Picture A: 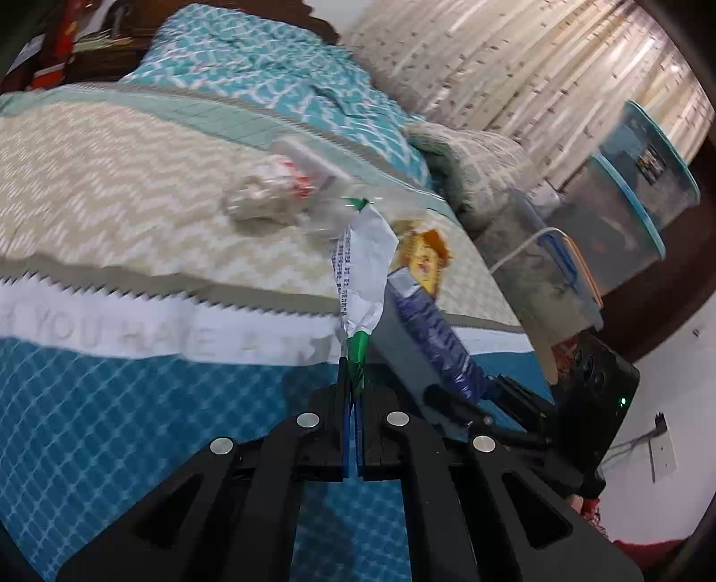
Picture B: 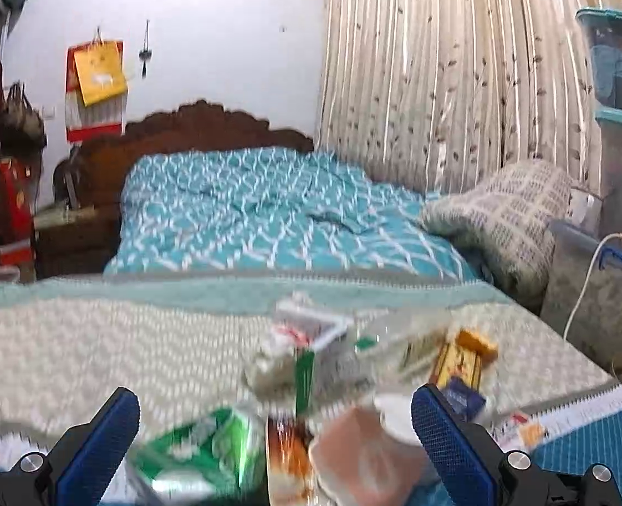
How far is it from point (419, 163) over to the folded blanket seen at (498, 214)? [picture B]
~1.087 m
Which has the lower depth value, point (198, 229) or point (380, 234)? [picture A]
point (380, 234)
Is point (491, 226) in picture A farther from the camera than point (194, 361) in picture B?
yes
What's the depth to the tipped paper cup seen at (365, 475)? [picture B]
~0.167 m
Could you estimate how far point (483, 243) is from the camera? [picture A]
~0.736 m
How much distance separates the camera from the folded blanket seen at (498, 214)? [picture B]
~0.762 m
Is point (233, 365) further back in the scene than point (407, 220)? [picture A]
no
